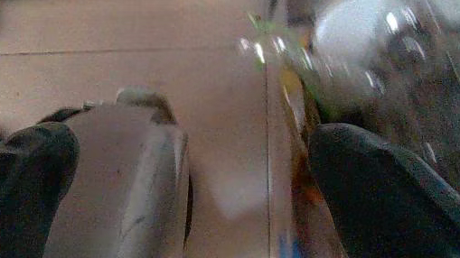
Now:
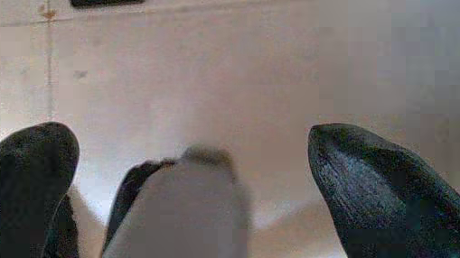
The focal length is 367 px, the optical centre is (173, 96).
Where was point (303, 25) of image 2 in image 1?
[138, 76]
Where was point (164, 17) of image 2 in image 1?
[4, 61]
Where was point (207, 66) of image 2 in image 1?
[45, 114]
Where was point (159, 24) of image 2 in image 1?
out of view
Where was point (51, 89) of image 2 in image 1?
out of view
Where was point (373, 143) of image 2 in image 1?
on the gripper
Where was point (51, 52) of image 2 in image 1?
out of view
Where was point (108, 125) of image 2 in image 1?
out of view
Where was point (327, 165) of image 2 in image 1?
on the gripper
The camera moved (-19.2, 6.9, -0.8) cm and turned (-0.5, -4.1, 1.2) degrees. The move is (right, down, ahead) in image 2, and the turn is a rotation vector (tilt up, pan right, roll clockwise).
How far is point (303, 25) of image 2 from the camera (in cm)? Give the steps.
Same point in image 1: (138, 76)
Lens distortion: small
Corrected for the turn = (138, 76) rotated by (0.5, 4.1, -1.2) degrees = (164, 73)
Shift in x = 164 − 303 = -139 px
Pixels from centre = 164 − 173 = -9 px
Depth = (focal length × move right − pixels from centre × move ahead) ÷ shift = (367 × (-19.2) − (-9) × (-0.8)) ÷ (-139) = (-7046.4 − 7.2) ÷ (-139) = -7053.6 ÷ (-139) = 50.7 cm
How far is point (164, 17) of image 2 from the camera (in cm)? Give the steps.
Same point in image 1: (4, 61)
Lens distortion: small
Corrected for the turn = (4, 61) rotated by (0.5, 4.1, -1.2) degrees = (34, 62)
Shift in x = 34 − 164 = -130 px
Pixels from centre = 34 − 173 = -139 px
Depth = (focal length × move right − pixels from centre × move ahead) ÷ shift = (367 × (-19.2) − (-139) × (-0.8)) ÷ (-130) = (-7046.4 − 111.2) ÷ (-130) = -7157.6 ÷ (-130) = 55.1 cm
